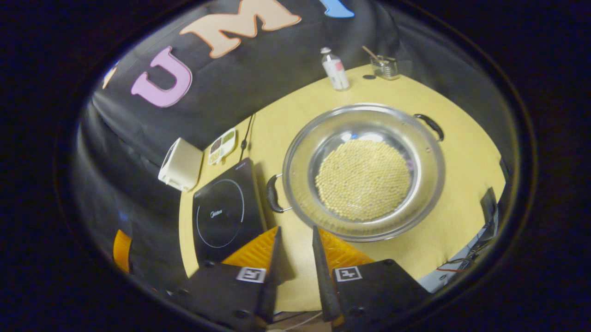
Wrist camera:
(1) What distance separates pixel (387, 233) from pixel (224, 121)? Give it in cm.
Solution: 70.0 cm.
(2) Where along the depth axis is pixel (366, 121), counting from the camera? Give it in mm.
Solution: 273 mm.
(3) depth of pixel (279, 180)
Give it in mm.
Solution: 359 mm.
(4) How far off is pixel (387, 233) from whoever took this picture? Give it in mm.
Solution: 157 mm.
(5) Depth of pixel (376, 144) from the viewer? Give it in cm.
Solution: 28.0 cm.
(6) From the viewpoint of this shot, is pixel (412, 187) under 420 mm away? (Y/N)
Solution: Y.
